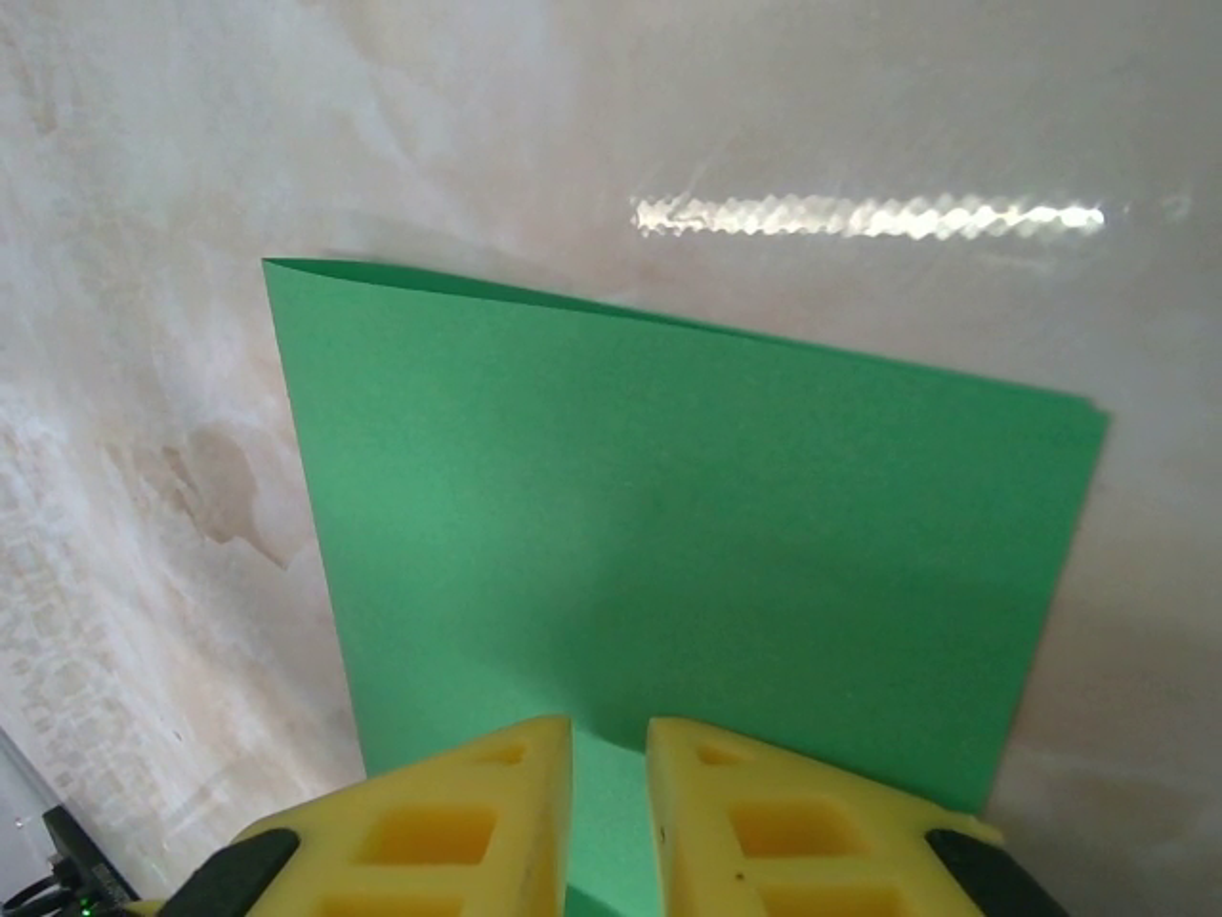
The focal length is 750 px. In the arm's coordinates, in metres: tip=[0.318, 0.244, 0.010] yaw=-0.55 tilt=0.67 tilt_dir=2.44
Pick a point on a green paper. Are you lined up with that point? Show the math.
Green paper: pixel (613, 516)
Where the gripper would land if lowered vertically: (622, 745)
Error right in the picture ≈ 0.000 m
Error up in the picture ≈ 0.032 m
Picture right, in the arm's axes = (cos(yaw), sin(yaw)) = (cos(-0.55), sin(-0.55)) = (0.853, -0.523)
Picture up, in the arm's axes = (-sin(yaw), cos(yaw)) = (0.523, 0.853)
Move = error right × picture right + error up × picture up = 0.000 × (0.853, -0.523) + 0.032 × (0.523, 0.853) = (0.017, 0.027) m
Target = tip + move = (0.318, 0.244) + (0.017, 0.027) = (0.335, 0.271) m
Length of the move = √(0.017² + 0.027²) = 0.032 m
Lined up (within 0.02 m)? 0.032 ≥ 0.02, so no
